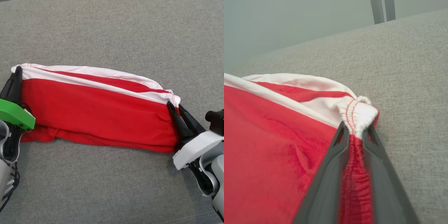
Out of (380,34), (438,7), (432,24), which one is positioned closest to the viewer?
(432,24)

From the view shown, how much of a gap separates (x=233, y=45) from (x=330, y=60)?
0.763 meters

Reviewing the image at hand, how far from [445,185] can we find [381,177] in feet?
0.174

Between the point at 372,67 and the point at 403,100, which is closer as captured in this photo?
the point at 403,100

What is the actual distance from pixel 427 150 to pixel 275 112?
13.6 centimetres

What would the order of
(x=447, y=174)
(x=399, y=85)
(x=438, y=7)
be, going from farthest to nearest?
1. (x=438, y=7)
2. (x=399, y=85)
3. (x=447, y=174)

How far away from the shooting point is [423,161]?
0.095 m

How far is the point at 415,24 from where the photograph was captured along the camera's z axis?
0.220 m

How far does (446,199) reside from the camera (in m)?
0.080

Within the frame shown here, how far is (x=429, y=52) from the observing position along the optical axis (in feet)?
0.518

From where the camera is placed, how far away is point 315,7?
1.828 ft

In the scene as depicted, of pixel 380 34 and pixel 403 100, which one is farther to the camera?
pixel 380 34

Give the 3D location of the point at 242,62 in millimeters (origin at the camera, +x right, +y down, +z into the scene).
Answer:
(-226, -121, 388)

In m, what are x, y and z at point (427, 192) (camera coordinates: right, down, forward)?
(0.054, 0.048, 0.085)

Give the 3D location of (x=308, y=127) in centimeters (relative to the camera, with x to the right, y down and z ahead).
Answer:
(-2.3, 1.3, 13.3)

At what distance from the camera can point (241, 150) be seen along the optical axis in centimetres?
14.6

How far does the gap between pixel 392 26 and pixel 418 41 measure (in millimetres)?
81

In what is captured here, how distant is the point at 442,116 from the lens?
0.108m

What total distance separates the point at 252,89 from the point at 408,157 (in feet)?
0.560

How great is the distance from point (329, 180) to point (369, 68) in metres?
0.142

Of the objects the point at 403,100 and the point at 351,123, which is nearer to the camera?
the point at 351,123

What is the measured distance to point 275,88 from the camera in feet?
0.618

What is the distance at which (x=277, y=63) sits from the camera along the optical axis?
0.936 ft
